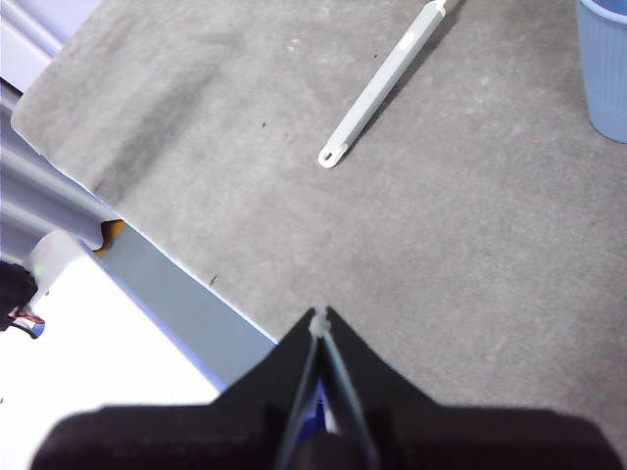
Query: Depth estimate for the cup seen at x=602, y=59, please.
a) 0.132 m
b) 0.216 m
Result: b)
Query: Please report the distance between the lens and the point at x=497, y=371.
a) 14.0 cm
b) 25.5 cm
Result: b)
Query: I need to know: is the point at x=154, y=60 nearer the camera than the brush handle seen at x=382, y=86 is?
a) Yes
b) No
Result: b)
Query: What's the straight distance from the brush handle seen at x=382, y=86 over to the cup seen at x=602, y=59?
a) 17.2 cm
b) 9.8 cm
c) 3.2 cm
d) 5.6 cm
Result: a)
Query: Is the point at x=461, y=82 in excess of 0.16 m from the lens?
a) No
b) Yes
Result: b)
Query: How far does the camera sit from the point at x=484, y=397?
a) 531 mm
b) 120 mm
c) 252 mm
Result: c)
